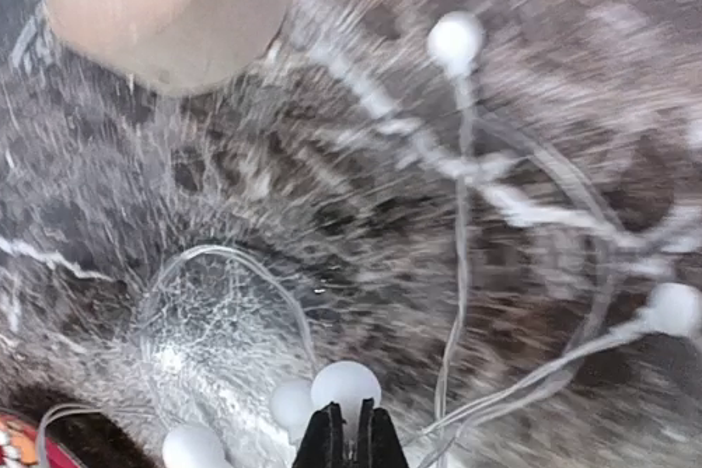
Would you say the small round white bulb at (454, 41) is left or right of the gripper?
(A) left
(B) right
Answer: B
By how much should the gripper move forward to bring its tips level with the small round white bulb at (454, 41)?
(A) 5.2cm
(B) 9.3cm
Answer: B
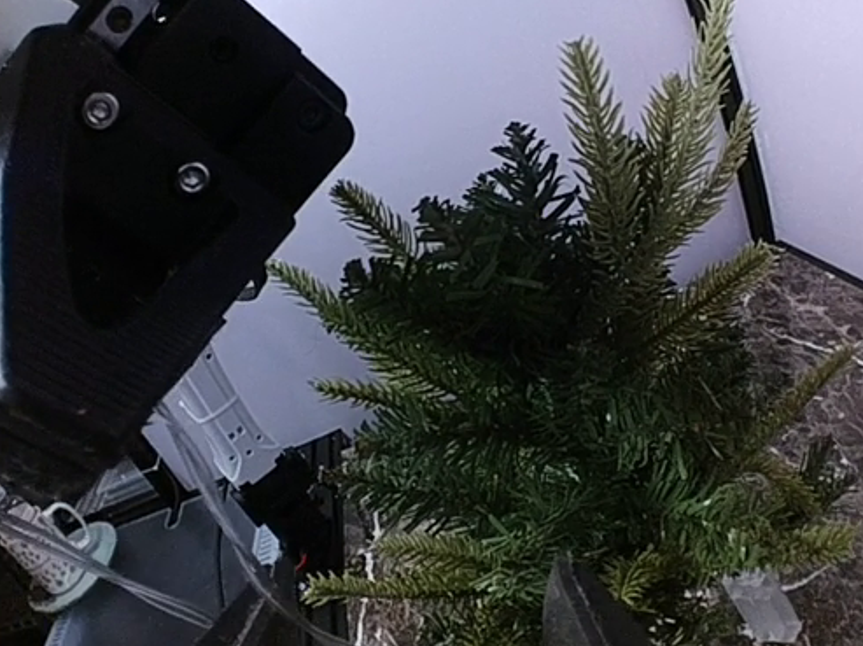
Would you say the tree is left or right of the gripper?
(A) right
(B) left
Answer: A
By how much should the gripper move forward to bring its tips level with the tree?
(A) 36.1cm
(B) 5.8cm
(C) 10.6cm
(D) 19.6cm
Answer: C
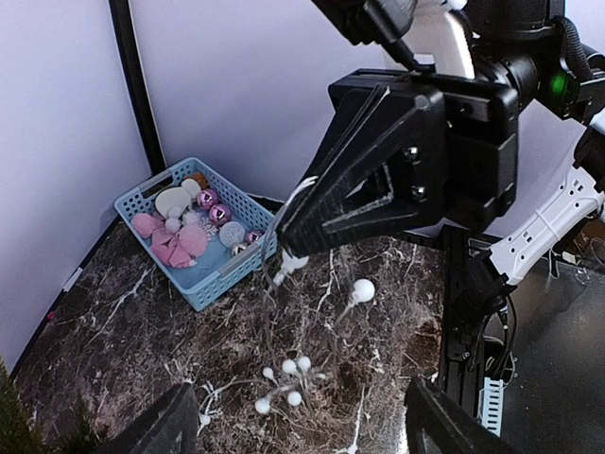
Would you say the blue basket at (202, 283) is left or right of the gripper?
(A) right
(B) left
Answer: B
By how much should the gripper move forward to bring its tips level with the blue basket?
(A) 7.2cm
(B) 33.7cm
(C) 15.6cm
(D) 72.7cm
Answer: B
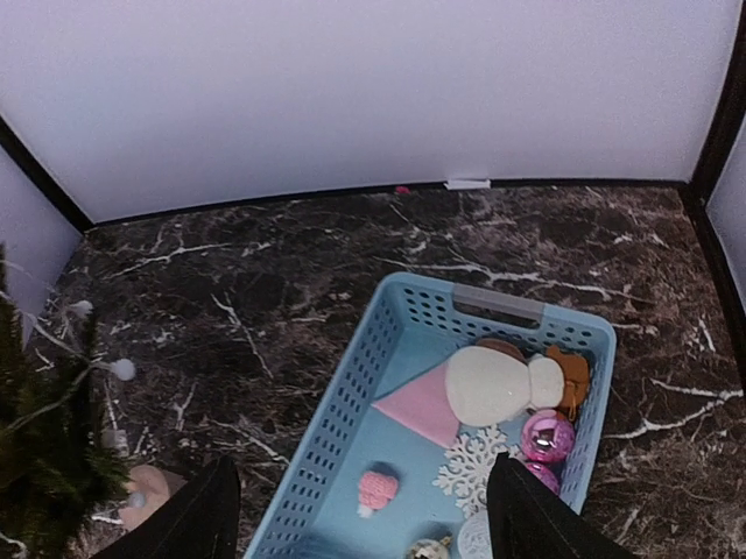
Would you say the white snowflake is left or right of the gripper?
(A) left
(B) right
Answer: B
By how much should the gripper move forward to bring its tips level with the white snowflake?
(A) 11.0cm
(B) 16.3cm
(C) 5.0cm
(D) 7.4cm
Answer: B
